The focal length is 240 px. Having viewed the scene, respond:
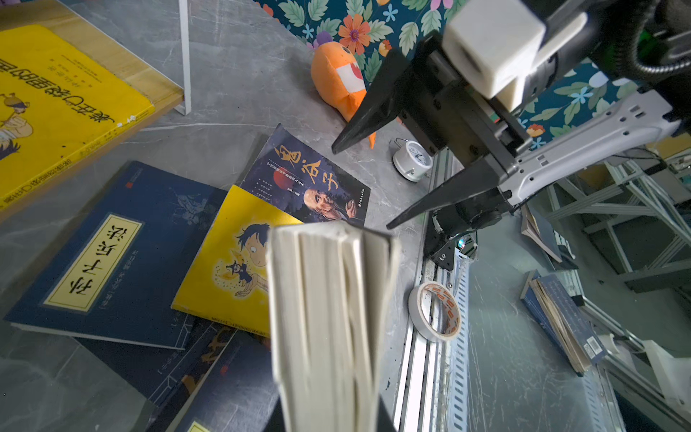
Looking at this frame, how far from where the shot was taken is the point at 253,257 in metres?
0.290

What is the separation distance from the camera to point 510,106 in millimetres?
167

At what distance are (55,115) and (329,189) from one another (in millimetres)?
339

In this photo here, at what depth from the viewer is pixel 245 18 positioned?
1.865 feet

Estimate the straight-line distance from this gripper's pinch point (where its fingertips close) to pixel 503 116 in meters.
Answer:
0.175

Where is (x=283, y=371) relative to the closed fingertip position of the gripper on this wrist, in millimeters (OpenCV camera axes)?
(-13, -10, -26)

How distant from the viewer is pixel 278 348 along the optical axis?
6.8cm

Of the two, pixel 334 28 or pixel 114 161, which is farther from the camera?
pixel 334 28

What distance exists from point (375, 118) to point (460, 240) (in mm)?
440

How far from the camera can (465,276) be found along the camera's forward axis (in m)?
0.516

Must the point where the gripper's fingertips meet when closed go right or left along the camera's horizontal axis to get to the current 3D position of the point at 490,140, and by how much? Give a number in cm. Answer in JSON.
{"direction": "right", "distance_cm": 10.5}

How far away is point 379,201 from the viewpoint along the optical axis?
0.499 meters

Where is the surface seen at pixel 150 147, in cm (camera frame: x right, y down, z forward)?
(-25.1, -9.2, 33.5)

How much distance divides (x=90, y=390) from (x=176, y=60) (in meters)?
0.457

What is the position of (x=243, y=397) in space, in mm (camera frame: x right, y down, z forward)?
(-87, 165, 237)

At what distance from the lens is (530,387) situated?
1.504ft

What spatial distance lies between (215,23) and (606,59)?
0.624 m

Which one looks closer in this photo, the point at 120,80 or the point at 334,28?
the point at 120,80

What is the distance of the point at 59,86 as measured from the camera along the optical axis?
268mm

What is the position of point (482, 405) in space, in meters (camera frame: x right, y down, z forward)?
(0.249, 0.288, 0.395)

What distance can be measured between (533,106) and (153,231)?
828 mm

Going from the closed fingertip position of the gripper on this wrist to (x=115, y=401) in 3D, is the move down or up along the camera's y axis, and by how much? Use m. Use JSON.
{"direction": "down", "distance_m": 0.105}

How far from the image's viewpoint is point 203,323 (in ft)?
0.824

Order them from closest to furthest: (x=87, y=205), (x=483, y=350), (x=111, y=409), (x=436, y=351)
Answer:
1. (x=111, y=409)
2. (x=87, y=205)
3. (x=436, y=351)
4. (x=483, y=350)

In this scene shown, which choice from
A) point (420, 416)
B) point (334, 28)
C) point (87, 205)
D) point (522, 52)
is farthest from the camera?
point (334, 28)

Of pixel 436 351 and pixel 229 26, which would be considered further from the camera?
pixel 229 26

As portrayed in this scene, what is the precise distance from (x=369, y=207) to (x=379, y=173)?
0.102m
